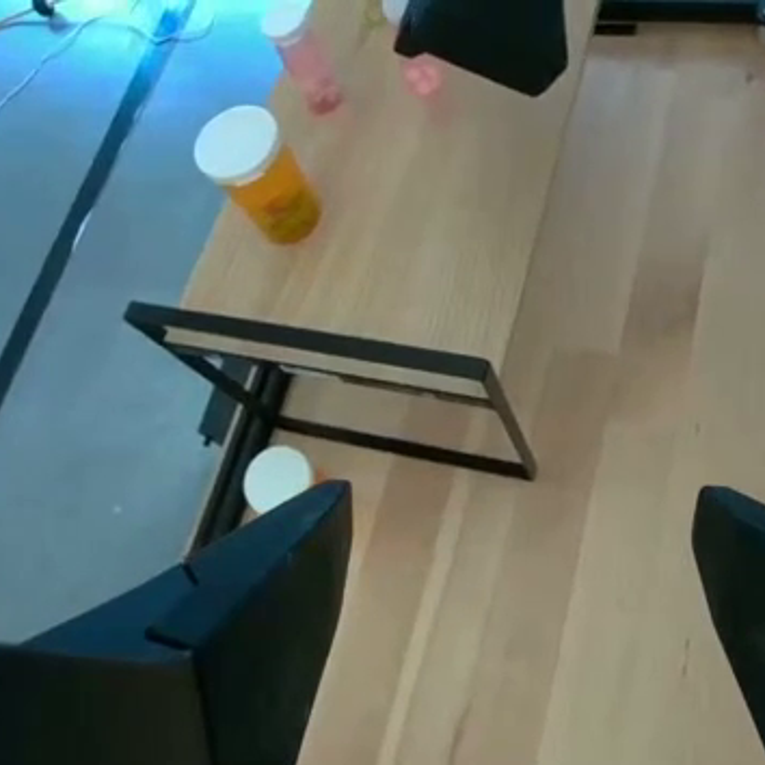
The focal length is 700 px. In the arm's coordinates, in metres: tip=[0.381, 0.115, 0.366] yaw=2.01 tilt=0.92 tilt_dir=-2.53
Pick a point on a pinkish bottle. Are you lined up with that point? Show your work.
Pinkish bottle: pixel (290, 33)
Spot straight below the gripper: (619, 740)
Offset right in the picture ~ -0.130 m
Offset up in the picture ~ 0.335 m
Picture right, in the arm's axes = (cos(yaw), sin(yaw)) = (cos(2.01), sin(2.01)) = (-0.425, 0.905)
Picture up, in the arm's axes = (-sin(yaw), cos(yaw)) = (-0.905, -0.425)
Move = offset right * picture right + offset up * picture up = -0.130 * (-0.425, 0.905) + 0.335 * (-0.905, -0.425) = (-0.248, -0.260) m
New position = tip + move = (0.381, 0.115) + (-0.248, -0.260) = (0.133, -0.145) m
Length of the move = sqrt((-0.248)**2 + (-0.260)**2) = 0.359 m
Lined up (within 0.02 m)? 0.359 >= 0.02, so no
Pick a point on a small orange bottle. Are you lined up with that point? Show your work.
Small orange bottle: pixel (247, 160)
Spot straight below the gripper: (619, 740)
Offset right in the picture ~ -0.147 m
Offset up in the picture ~ 0.248 m
Picture right, in the arm's axes = (cos(yaw), sin(yaw)) = (cos(2.01), sin(2.01)) = (-0.425, 0.905)
Picture up, in the arm's axes = (-sin(yaw), cos(yaw)) = (-0.905, -0.425)
Move = offset right * picture right + offset up * picture up = -0.147 * (-0.425, 0.905) + 0.248 * (-0.905, -0.425) = (-0.162, -0.238) m
New position = tip + move = (0.381, 0.115) + (-0.162, -0.238) = (0.219, -0.123) m
Length of the move = sqrt((-0.162)**2 + (-0.238)**2) = 0.288 m
Lined up (within 0.02 m)? 0.288 >= 0.02, so no
